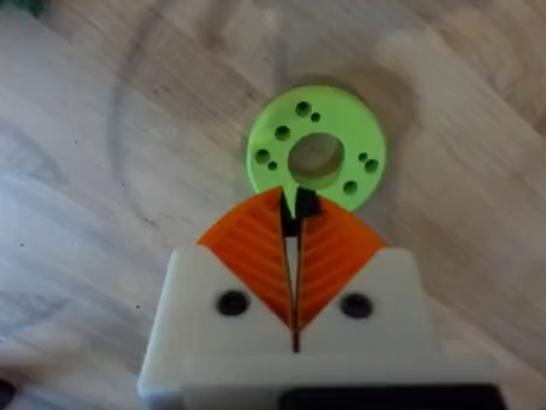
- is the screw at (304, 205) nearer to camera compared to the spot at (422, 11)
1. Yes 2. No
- 1
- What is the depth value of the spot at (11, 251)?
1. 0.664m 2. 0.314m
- 2
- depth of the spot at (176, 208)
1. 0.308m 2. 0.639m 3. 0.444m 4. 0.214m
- 1
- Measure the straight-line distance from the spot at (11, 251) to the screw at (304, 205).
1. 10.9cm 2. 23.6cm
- 2
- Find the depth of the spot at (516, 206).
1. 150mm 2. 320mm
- 2
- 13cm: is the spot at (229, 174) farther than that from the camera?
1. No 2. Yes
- 2
